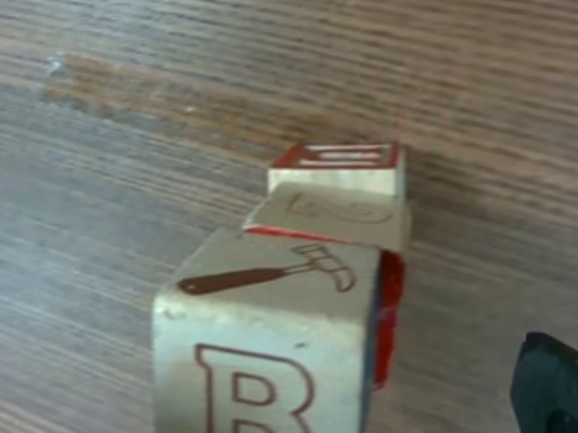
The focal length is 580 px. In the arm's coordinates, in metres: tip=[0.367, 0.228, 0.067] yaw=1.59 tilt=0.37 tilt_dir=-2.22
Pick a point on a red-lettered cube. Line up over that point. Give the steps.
Red-lettered cube: at (339, 156)
Going straight down, the gripper lands at: (233, 359)
Gap right in the image ≈ 0.007 m
Gap up in the image ≈ 0.022 m
Image right, in the arm's axes = (cos(yaw), sin(yaw)) = (cos(1.59), sin(1.59)) = (-0.019, 1.000)
Image up, in the arm's axes = (-sin(yaw), cos(yaw)) = (-1.000, -0.019)
Move = gap right * image right + gap up * image up = 0.007 * (-0.019, 1.000) + 0.022 * (-1.000, -0.019) = (-0.022, 0.007) m
Target = tip + move = (0.367, 0.228) + (-0.022, 0.007) = (0.345, 0.235) m
Distance to move = sqrt((-0.022)^2 + 0.007^2) = 0.023 m
Lined up to begin with (within 0.02 m)? 0.023 >= 0.02, so no
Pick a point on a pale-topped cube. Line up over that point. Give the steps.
Pale-topped cube: at (330, 213)
Going straight down, the gripper lands at: (233, 359)
Gap right in the image ≈ 0.010 m
Gap up in the image ≈ 0.017 m
Image right, in the arm's axes = (cos(yaw), sin(yaw)) = (cos(1.59), sin(1.59)) = (-0.019, 1.000)
Image up, in the arm's axes = (-sin(yaw), cos(yaw)) = (-1.000, -0.019)
Move = gap right * image right + gap up * image up = 0.010 * (-0.019, 1.000) + 0.017 * (-1.000, -0.019) = (-0.017, 0.010) m
Target = tip + move = (0.367, 0.228) + (-0.017, 0.010) = (0.350, 0.238) m
Distance to move = sqrt((-0.017)^2 + 0.010^2) = 0.01972 m
Lined up to begin with (within 0.02 m)? 0.01972 < 0.02, so yes
